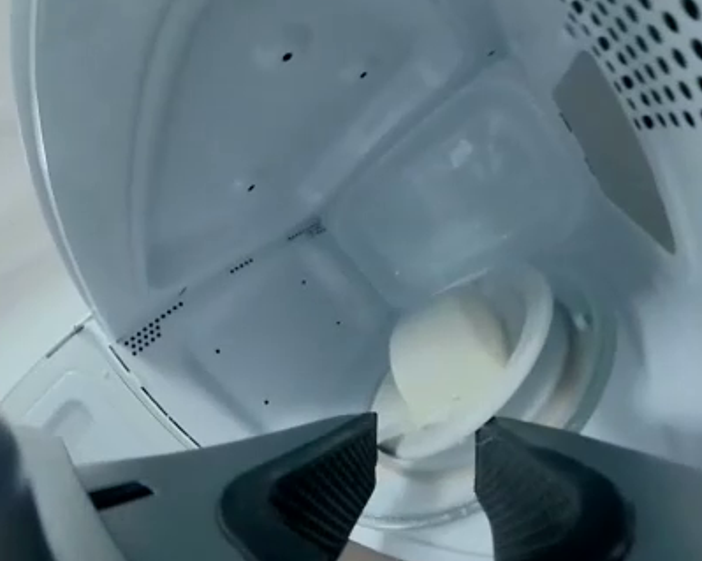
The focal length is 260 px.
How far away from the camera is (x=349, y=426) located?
0.086m

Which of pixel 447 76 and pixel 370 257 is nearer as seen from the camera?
pixel 447 76

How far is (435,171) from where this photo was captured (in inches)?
9.93

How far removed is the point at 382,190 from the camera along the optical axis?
0.966 feet

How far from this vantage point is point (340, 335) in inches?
12.57

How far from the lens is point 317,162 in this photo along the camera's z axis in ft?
0.780

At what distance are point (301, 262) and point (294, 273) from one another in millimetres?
18

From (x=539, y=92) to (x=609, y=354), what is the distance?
185 millimetres

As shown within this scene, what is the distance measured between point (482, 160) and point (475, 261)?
0.363ft

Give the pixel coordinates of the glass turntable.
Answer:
(590, 357)

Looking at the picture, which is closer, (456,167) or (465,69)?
(465,69)

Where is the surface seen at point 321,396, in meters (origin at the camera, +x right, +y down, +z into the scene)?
(-0.034, 0.118, 0.266)

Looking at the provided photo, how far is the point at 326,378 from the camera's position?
279mm

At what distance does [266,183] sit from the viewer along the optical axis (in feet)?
0.721

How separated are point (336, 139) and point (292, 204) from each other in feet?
0.281

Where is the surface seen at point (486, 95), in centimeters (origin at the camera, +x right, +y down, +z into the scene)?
(10.7, -16.6, 18.6)

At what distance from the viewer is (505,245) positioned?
24.4 cm

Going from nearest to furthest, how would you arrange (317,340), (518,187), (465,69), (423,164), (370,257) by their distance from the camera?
(465,69), (518,187), (423,164), (317,340), (370,257)
